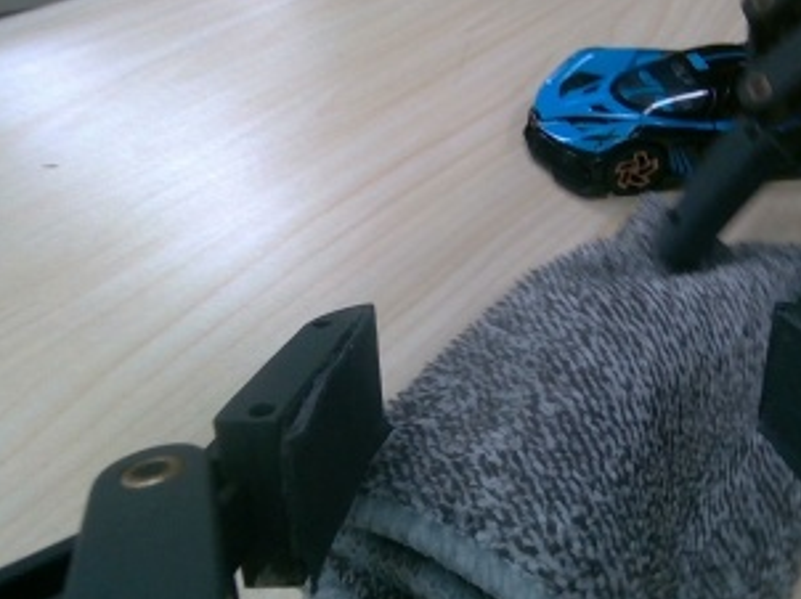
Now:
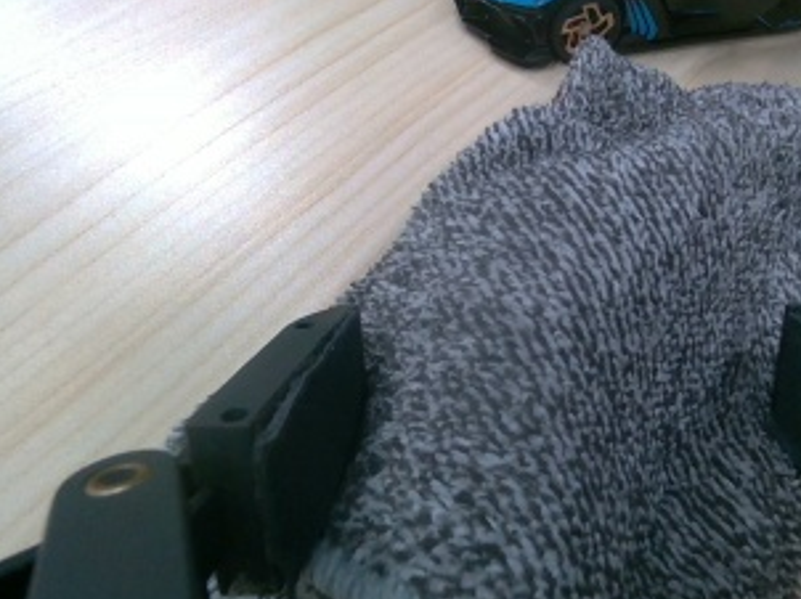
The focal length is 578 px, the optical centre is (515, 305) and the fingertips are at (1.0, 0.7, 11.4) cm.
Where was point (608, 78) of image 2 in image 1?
[666, 229]
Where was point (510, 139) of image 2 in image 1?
[597, 257]
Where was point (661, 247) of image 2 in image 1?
[715, 354]
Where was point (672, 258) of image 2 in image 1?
[721, 364]
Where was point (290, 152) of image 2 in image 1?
[389, 260]
